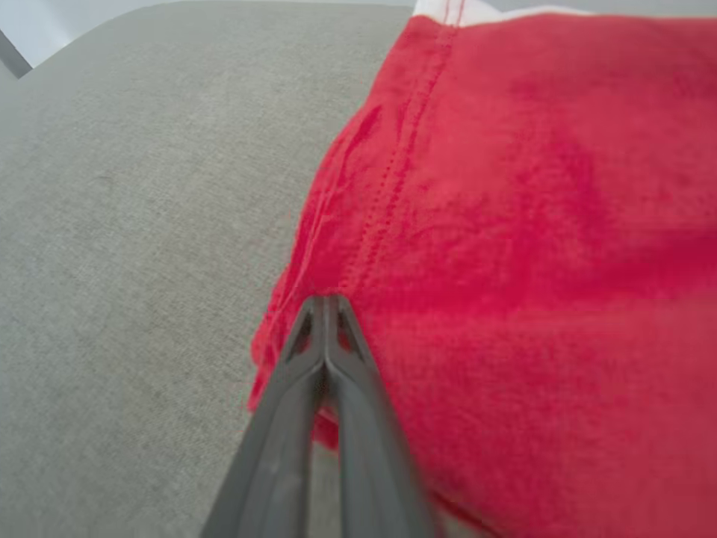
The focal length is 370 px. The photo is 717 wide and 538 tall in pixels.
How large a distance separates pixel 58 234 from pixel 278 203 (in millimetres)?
116

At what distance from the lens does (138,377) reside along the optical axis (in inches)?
5.18

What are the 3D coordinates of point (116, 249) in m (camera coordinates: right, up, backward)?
(-0.113, 0.009, -0.164)

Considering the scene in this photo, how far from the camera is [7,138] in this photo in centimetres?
24.0

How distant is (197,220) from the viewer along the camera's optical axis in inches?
6.53

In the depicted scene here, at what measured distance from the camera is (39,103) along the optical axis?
26.0 cm

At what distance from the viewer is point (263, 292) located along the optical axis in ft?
0.467

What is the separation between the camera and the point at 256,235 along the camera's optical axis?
15.8 centimetres

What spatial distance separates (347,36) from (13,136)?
0.249 m

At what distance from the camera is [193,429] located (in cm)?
12.1

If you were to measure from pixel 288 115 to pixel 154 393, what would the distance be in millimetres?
154

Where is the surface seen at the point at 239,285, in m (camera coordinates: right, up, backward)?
(-0.048, -0.006, -0.146)

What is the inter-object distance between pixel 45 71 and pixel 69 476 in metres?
0.350

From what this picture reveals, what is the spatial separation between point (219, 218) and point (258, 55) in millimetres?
152

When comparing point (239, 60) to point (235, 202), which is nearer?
point (235, 202)

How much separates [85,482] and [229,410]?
5.6cm

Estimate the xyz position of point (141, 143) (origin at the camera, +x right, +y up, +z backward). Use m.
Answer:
(-0.126, 0.073, -0.205)

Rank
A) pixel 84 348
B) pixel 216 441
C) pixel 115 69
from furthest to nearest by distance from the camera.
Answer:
pixel 115 69 → pixel 84 348 → pixel 216 441

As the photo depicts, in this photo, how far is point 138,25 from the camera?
32.8 centimetres

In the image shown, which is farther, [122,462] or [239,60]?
[239,60]

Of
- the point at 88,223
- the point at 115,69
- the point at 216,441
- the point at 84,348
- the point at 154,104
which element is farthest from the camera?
the point at 115,69

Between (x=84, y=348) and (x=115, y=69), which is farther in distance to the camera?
(x=115, y=69)

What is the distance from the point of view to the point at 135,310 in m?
0.145
